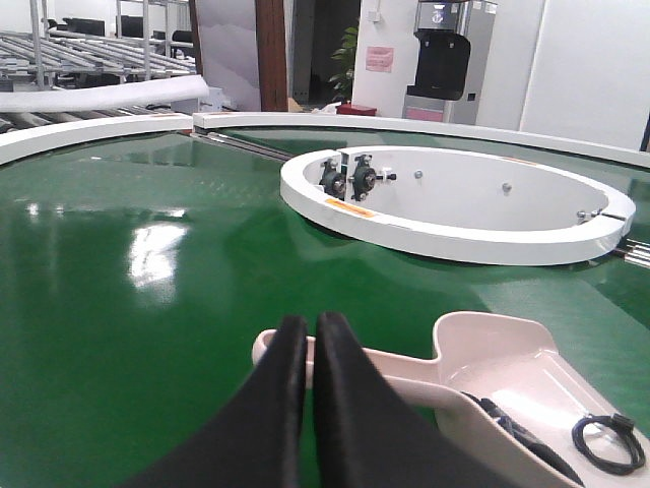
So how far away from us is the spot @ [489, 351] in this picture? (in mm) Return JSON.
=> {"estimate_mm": 434}
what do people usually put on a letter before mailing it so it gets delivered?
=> a postage stamp
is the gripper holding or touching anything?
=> nothing that i can clearly see
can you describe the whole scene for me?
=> a glossy green surface fills most of the view, with dark gripper fingers at the bottom and a pale pinkish object with a small black loop on the right. behind that is a rounded white frame with some dark knobs on it. in the background there are metal racks on the left, white walls or panels, and a bit of green plant.
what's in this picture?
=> a shiny green surface with a pale pink plastic-looking item in front and a white curved frame with dark fittings behind it.
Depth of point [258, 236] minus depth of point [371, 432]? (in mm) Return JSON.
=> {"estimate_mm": 600}
